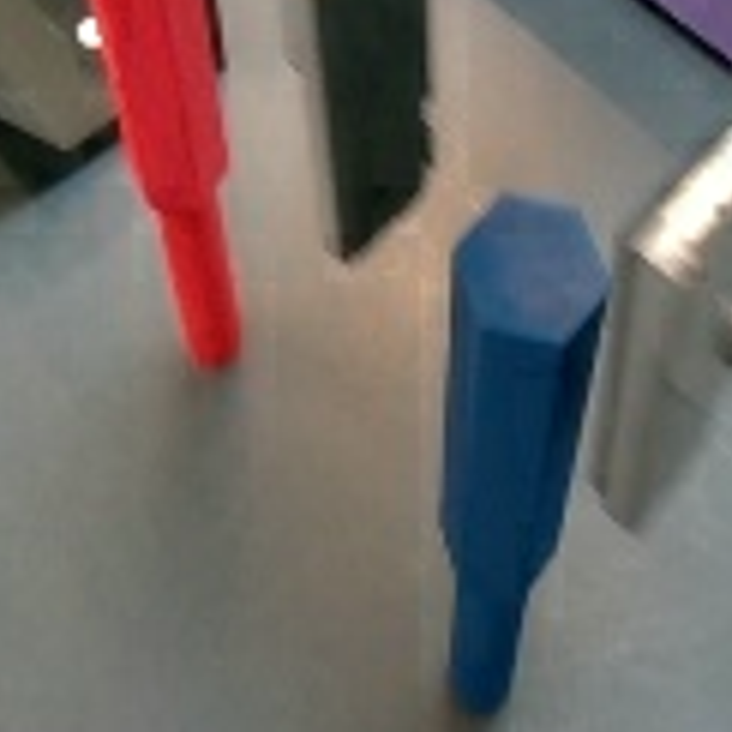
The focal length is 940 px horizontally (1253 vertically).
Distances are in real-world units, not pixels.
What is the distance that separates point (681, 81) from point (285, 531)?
0.578ft

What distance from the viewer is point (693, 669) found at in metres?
0.208

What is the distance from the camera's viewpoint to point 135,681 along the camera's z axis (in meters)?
0.214

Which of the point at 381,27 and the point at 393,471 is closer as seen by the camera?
the point at 381,27

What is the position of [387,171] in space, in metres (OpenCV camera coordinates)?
(0.004, -0.022, 0.149)

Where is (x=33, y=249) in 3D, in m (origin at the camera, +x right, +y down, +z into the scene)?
(-0.094, -0.024, 0.280)

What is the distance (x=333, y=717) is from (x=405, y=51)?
0.115m

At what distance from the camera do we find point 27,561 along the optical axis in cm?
23.1

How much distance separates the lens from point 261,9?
0.331 metres

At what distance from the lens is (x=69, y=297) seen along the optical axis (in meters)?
0.271

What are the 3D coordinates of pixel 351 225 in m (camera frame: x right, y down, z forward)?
(-0.002, -0.016, 0.148)

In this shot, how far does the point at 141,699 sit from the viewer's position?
21.2cm

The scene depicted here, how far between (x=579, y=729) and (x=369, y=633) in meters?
0.051

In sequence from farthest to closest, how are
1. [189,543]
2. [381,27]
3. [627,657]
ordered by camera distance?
[189,543] > [627,657] > [381,27]

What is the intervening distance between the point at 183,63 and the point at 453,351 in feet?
0.284

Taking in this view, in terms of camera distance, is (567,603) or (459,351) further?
(567,603)

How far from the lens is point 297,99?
308mm

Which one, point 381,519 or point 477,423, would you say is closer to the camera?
point 477,423

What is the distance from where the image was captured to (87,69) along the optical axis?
1.013ft

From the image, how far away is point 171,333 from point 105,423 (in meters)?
0.027

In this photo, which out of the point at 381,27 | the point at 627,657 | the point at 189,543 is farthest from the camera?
the point at 189,543

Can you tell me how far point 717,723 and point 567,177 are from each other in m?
0.136

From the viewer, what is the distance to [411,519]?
23.2 cm
